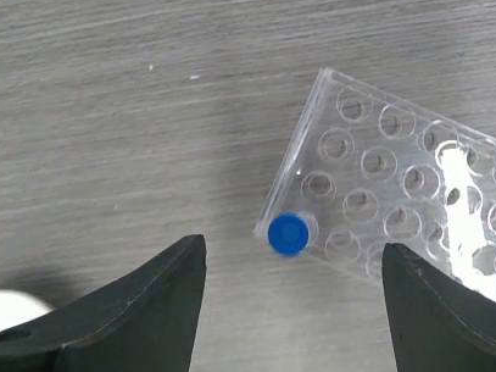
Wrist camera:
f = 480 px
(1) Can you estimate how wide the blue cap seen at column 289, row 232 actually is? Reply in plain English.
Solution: Just about 0.013 m.
